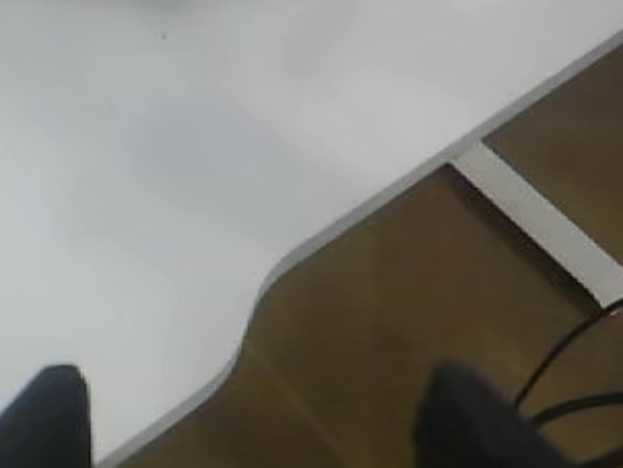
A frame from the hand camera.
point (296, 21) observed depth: 51.0 centimeters
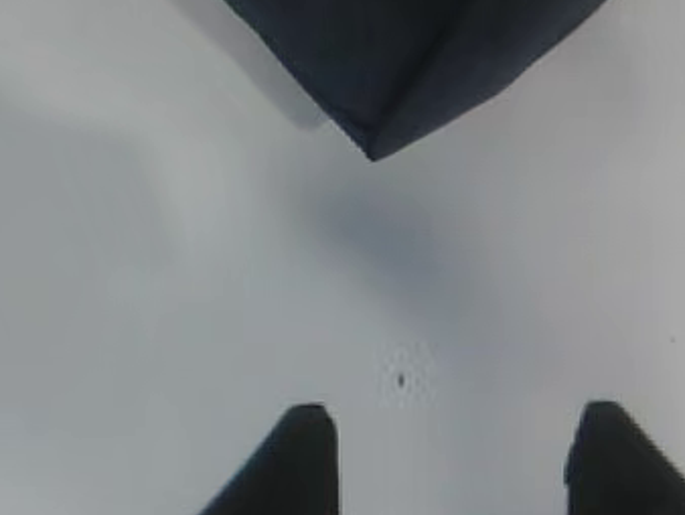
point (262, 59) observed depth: 26.7 centimeters
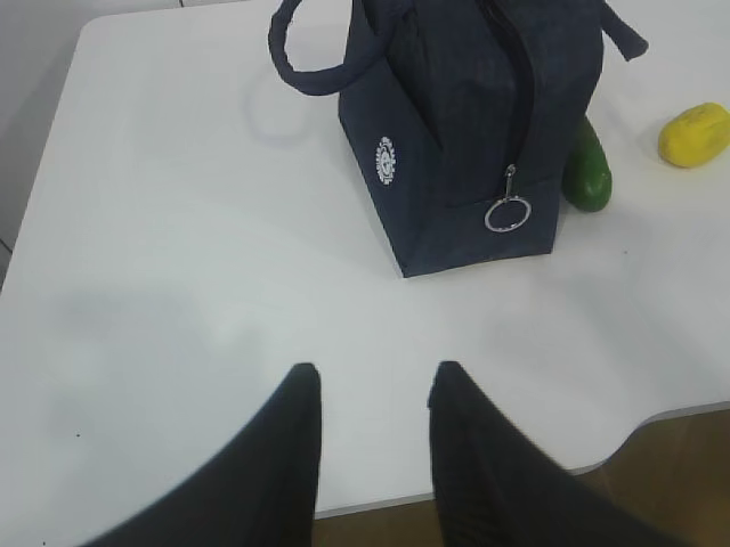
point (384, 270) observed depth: 45.7 centimeters
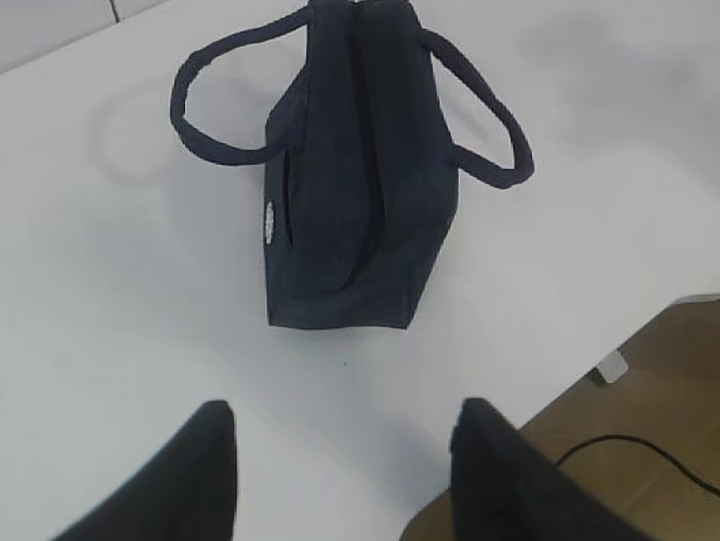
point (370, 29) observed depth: 50.4 centimeters
